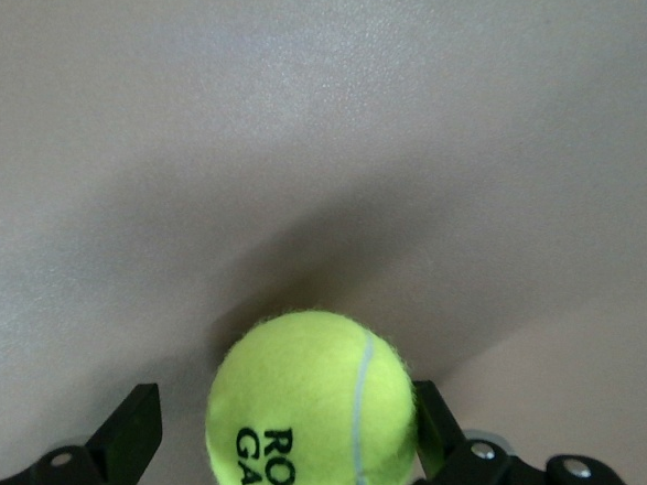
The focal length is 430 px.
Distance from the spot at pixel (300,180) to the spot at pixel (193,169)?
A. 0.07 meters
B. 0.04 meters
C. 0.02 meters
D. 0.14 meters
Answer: B
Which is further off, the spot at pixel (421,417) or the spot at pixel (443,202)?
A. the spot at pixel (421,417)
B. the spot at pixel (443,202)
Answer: B
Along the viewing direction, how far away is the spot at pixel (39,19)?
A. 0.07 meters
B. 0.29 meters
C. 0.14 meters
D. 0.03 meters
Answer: C
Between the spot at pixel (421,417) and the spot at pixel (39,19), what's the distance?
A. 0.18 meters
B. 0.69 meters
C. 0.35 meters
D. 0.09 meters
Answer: A
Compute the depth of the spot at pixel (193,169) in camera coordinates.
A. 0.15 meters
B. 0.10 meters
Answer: A
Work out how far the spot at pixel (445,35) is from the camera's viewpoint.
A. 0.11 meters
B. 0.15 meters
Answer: B
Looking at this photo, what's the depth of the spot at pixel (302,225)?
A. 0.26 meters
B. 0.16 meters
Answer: B
